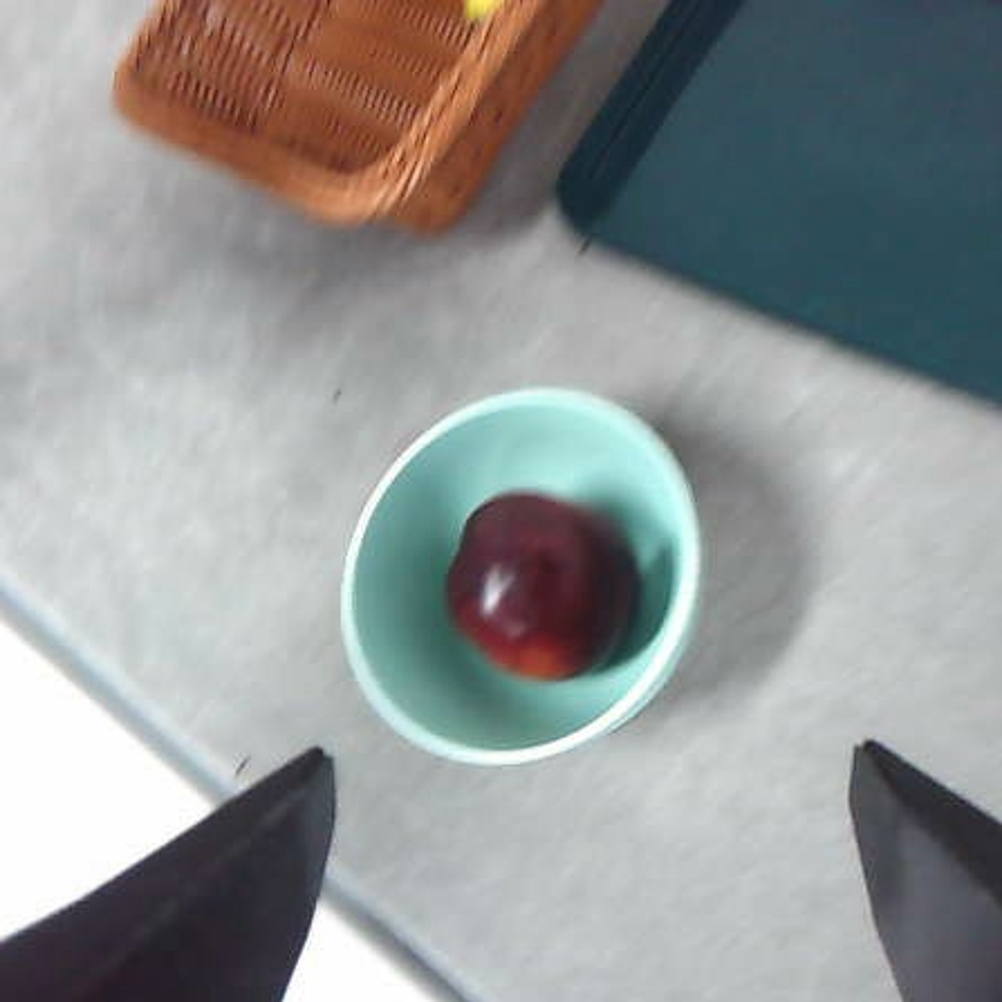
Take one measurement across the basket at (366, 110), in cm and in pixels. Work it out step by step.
Real size ~ 17.4 cm
Edges: (126, 115), (521, 115)
Apparent size = 521 - 126 = 395 px
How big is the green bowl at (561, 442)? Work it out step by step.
Real size ~ 12.4 cm
Edges: (521, 391), (521, 761)
Apparent size = 761 - 391 = 370 px
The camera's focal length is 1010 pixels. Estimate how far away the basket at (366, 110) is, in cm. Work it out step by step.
Depth = focal length * real size / apparent size = 1010 * 17.4 / 395 = 44.5 cm
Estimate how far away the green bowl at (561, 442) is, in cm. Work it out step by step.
Depth = focal length * real size / apparent size = 1010 * 12.4 / 370 = 33.8 cm
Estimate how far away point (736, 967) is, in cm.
30.5
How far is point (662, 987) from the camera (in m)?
0.311
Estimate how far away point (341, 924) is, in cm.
35.6
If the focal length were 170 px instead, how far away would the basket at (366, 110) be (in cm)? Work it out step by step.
Depth = focal length * real size / apparent size = 170 * 17.4 / 395 = 7.5 cm
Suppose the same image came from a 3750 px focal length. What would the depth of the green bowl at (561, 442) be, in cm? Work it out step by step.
Depth = focal length * real size / apparent size = 3750 * 12.4 / 370 = 125.7 cm
